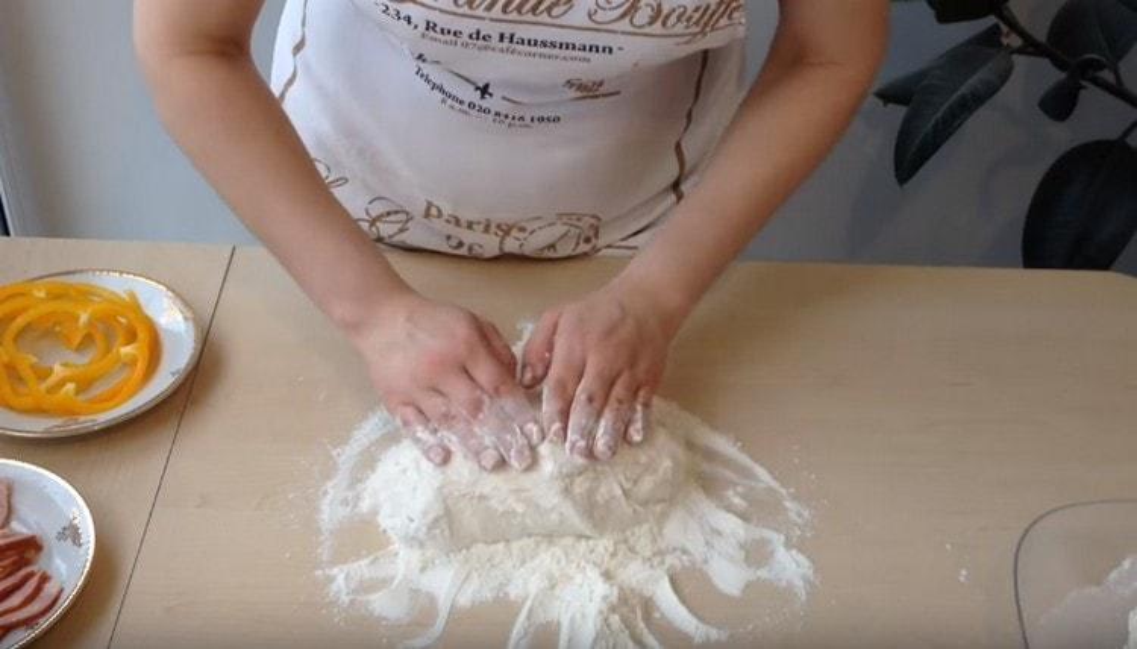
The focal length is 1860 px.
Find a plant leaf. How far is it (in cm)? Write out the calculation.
Pixel: (948, 103)
Edges: (895, 169), (998, 47)
Apparent span = sqrt((998 - 895)^2 + (169 - 47)^2) = 160 px
Physical span ≈ 17.1 cm
Depth = focal length * physical span / apparent span = 1860 * 17.1 / 160 = 198.8 cm
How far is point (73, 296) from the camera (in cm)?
158.1
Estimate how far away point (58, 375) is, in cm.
150.4
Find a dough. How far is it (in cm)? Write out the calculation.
Pixel: (529, 495)
Edges: (378, 507), (690, 479)
Apparent span = sqrt((690 - 378)^2 + (507 - 479)^2) = 313 px
Physical span ≈ 24.3 cm
Depth = focal length * physical span / apparent span = 1860 * 24.3 / 313 = 144.4 cm
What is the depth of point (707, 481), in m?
1.50
